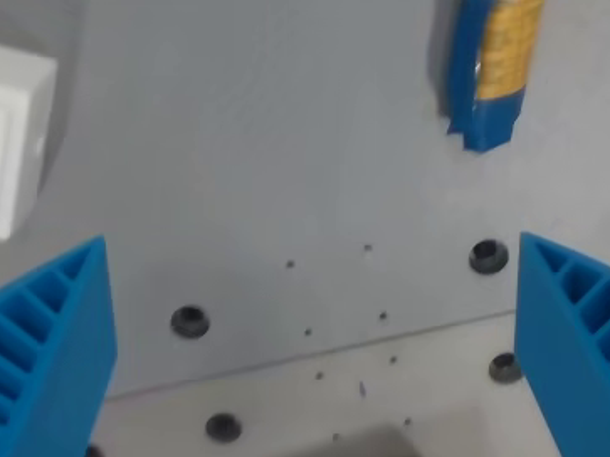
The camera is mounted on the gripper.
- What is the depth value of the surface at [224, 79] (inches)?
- About 16.8 inches
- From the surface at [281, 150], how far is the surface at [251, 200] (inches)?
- About 1.1 inches
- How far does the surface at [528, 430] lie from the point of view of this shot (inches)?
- About 19.8 inches
